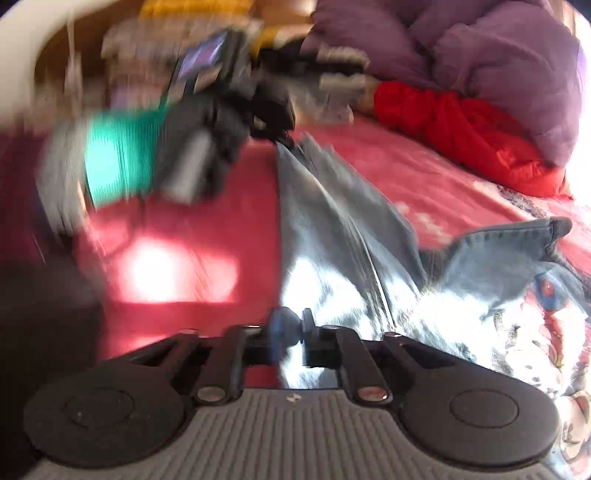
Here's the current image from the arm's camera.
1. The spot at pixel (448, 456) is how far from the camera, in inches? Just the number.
1.3
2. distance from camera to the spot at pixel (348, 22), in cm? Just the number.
52.6
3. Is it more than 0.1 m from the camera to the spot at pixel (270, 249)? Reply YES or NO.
YES
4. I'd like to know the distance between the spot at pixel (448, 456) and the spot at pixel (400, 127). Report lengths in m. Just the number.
0.641
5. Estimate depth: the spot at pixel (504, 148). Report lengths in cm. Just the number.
42.0
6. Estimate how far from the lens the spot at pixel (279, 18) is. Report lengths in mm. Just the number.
878
